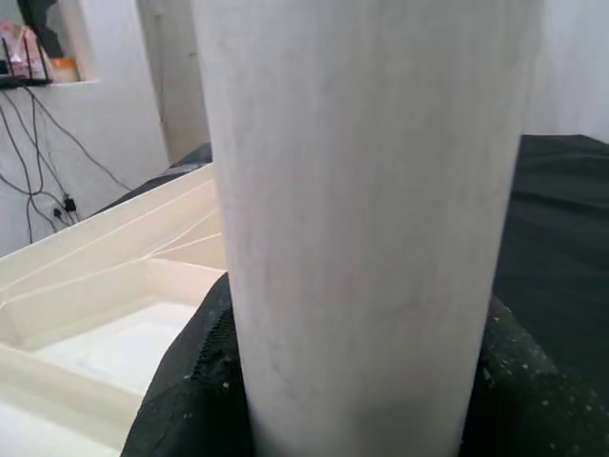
<question>Is the point at [140, 281] farther from the camera than the leg near [366, 218], or is it the other way around?
A) the leg near [366, 218] B) the point at [140, 281]</question>
<answer>B</answer>
<question>What's the as-the-crow-flies distance from the point at [130, 215] to the leg near [366, 218]?
A) 0.338 m B) 0.569 m C) 0.201 m D) 0.119 m</question>
<answer>A</answer>
<question>Is distance camera to the point at [401, 26] smaller than 0.02 m?
A) Yes B) No</question>
<answer>B</answer>
<question>Checking: how far is the point at [358, 380] from my camera right now?
A) 0.031 m B) 0.095 m C) 0.055 m D) 0.164 m</question>
<answer>C</answer>
<question>Check if the point at [130, 215] is closer to camera than the point at [354, 231].
A) Yes B) No</question>
<answer>B</answer>
